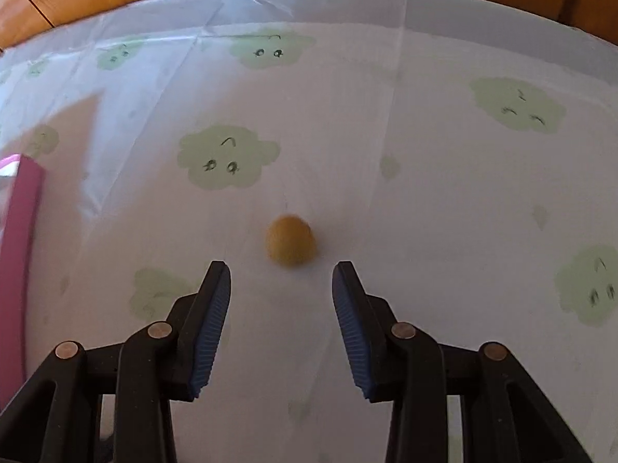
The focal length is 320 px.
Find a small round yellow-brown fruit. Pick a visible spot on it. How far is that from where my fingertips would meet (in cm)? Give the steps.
Where the fingertips would meet: pixel (283, 272), depth: about 12.9 cm
Small round yellow-brown fruit: pixel (288, 240), depth: about 14.2 cm
Forward = object depth - fingertip depth = 14.2 - 12.9 = 1.3 cm
Right of the fingertips: about 0.2 cm
Down from the fingertips: about -1.2 cm
Distance = sqrt(forward^2 + right^2 + down^2) = sqrt(1.3^2 + 0.2^2 + (-1.2)^2) = 1.8 cm
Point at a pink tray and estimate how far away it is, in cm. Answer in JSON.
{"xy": [12, 198], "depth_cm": 19.0}
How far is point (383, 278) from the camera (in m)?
0.141
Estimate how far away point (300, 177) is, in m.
0.174
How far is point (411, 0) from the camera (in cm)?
21.0
